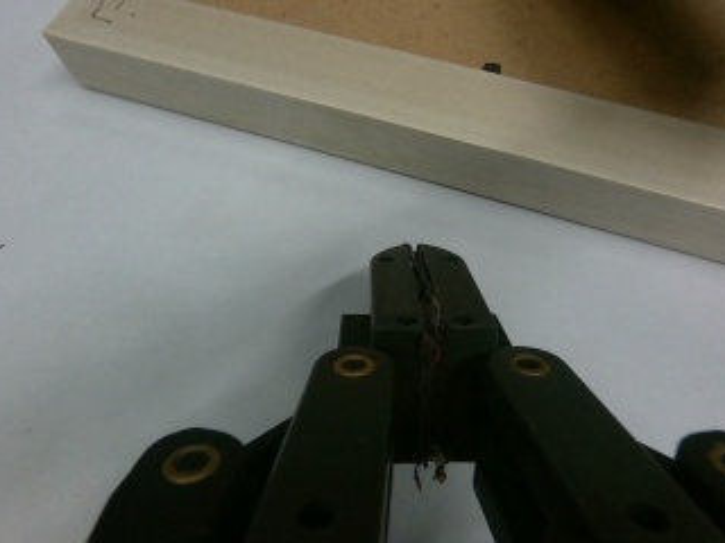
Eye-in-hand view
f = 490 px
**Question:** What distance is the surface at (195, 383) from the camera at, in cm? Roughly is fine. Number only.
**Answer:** 11

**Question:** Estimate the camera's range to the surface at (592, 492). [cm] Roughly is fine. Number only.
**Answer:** 5

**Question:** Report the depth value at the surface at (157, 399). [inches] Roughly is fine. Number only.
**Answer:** 4

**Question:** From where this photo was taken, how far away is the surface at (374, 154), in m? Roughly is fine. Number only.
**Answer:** 0.13

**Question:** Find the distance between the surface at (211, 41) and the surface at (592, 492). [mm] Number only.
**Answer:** 132

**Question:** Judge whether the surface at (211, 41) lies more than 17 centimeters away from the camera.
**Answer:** No.

